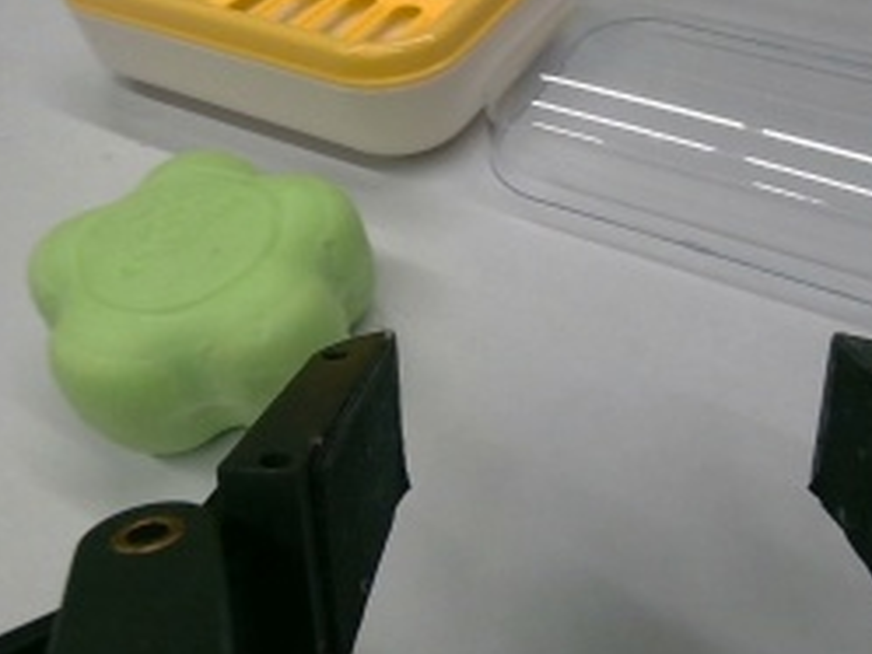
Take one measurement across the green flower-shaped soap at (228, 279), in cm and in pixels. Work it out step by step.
Actual size ≈ 6.1 cm
Edges: (56, 382), (351, 207)
Size in pixels = √((351 - 56)² + (382 - 207)²) = 343 px
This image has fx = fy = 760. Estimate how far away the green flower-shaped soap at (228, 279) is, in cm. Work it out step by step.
Depth = focal length · actual size / size in pixels = 760 · 6.1 / 343 = 13.5 cm
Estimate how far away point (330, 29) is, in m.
0.243
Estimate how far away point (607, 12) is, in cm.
24.9
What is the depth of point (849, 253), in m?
0.180
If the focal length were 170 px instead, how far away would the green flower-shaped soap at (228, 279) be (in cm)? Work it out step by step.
Depth = focal length · actual size / size in pixels = 170 · 6.1 / 343 = 3.0 cm
